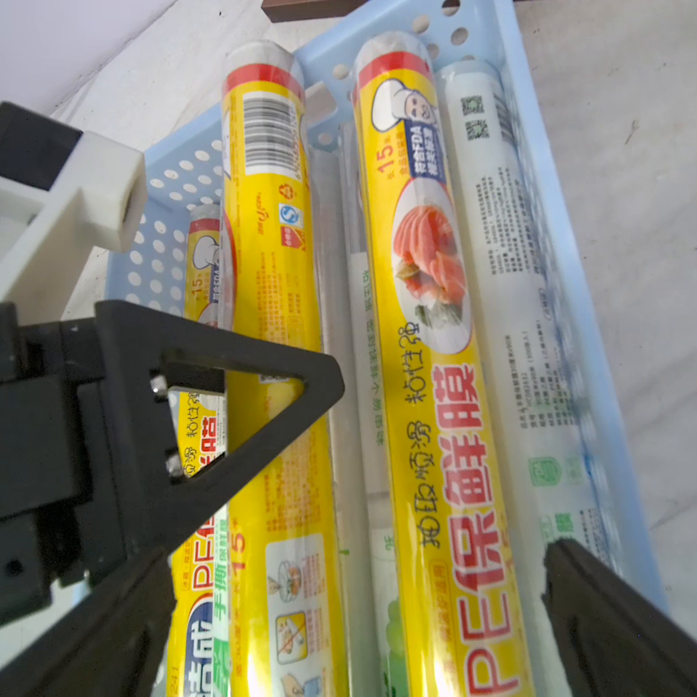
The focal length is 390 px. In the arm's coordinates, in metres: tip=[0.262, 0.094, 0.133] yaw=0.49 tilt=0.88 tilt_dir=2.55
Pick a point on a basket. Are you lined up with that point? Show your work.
Basket: at (480, 32)
Spot straight below the gripper: (418, 538)
Offset right in the picture ~ 0.034 m
Offset up in the picture ~ 0.210 m
Picture right, in the arm's axes = (cos(yaw), sin(yaw)) = (cos(0.49), sin(0.49)) = (0.882, 0.471)
Picture up, in the arm's axes = (-sin(yaw), cos(yaw)) = (-0.471, 0.882)
Move = offset right * picture right + offset up * picture up = 0.034 * (0.882, 0.471) + 0.210 * (-0.471, 0.882) = (-0.069, 0.201) m
Goal = tip + move = (0.262, 0.094) + (-0.069, 0.201) = (0.193, 0.295) m
Length of the move = sqrt((-0.069)**2 + 0.201**2) = 0.213 m
Lined up (within 0.02 m)? 0.213 >= 0.02, so no
